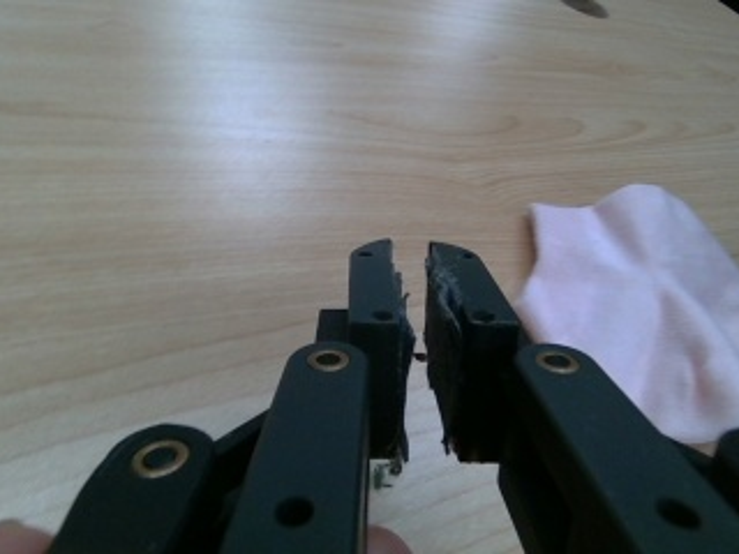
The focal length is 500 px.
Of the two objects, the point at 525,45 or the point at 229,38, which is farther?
the point at 525,45

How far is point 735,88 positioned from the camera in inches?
14.74

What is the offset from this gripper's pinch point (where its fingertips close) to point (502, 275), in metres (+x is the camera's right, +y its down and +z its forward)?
(0.038, -0.008, 0.060)

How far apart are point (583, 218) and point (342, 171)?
9.5cm

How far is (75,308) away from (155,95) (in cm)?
9.6

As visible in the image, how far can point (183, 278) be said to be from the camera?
137 mm

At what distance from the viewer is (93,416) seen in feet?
0.36

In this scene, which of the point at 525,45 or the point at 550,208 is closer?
the point at 550,208

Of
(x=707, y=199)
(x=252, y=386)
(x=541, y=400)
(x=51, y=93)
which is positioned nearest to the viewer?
(x=541, y=400)

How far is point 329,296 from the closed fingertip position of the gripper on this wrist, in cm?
3.9

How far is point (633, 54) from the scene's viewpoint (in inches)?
14.23

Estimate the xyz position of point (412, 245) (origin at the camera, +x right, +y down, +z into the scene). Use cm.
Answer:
(1.4, -1.1, 17.1)

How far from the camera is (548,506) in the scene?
64mm

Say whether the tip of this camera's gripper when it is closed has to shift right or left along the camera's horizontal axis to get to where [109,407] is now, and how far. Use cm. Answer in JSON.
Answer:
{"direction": "left", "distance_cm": 6.6}

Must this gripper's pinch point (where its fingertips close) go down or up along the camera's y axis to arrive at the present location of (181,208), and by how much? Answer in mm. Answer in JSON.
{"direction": "up", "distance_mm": 28}

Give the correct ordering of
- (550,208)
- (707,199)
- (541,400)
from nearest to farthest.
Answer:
(541,400) → (550,208) → (707,199)

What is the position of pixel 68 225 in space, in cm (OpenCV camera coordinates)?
(-8.4, -1.5, 13.8)

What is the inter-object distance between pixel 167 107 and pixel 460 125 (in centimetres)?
12.6

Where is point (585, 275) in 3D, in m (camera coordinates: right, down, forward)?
(0.076, 0.000, 0.177)

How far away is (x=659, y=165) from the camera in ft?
0.85

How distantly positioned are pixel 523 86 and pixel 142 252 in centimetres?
22.3

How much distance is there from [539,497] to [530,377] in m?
0.02

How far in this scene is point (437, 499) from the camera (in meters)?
0.12

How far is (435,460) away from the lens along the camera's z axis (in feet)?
0.41

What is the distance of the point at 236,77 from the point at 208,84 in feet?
0.04

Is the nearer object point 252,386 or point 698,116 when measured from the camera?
point 252,386

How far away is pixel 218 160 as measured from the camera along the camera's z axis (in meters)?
0.17
